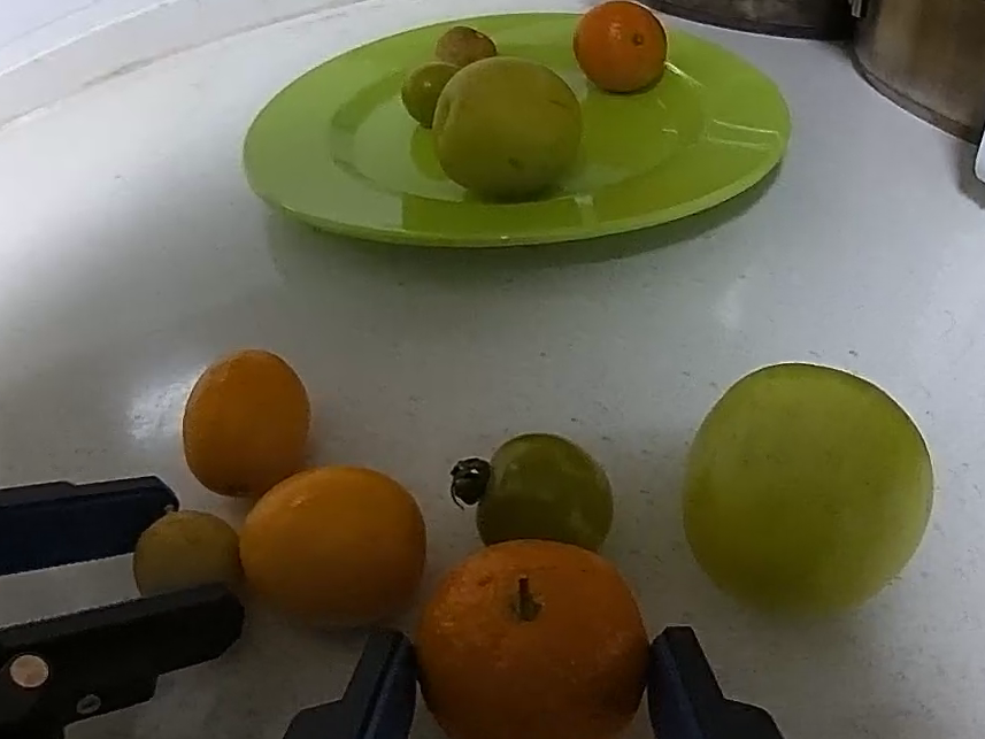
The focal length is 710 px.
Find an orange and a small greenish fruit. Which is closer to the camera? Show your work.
Orange: at (530, 631), depth ≈ 10.3 cm
Small greenish fruit: at (543, 486), depth ≈ 13.6 cm
Depths: 10.3 < 13.6
Closer to the camera: orange
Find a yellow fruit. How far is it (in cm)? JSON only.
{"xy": [191, 548], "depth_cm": 13.2}
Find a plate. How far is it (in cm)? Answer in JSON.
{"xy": [338, 154], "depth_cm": 25.6}
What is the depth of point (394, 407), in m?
0.18
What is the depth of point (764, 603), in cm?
12.4
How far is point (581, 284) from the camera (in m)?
0.21
